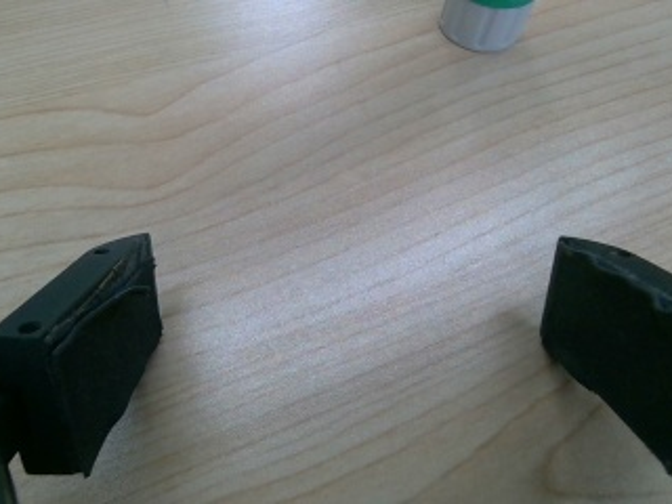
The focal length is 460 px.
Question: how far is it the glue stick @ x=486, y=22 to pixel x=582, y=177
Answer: Around 5.1 cm, point to point.

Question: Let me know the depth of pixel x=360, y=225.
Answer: Maybe 11.2 cm.

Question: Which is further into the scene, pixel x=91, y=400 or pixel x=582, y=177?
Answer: Pixel x=582, y=177.

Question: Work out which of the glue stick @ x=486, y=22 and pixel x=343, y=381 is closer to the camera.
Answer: Pixel x=343, y=381 is nearer the lens.

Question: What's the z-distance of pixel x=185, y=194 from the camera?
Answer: 11.3 cm.

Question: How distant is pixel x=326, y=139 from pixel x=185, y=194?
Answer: 4.0 cm

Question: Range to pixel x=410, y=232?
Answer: 11.2 cm.

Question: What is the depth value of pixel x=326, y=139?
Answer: Around 12.3 cm.

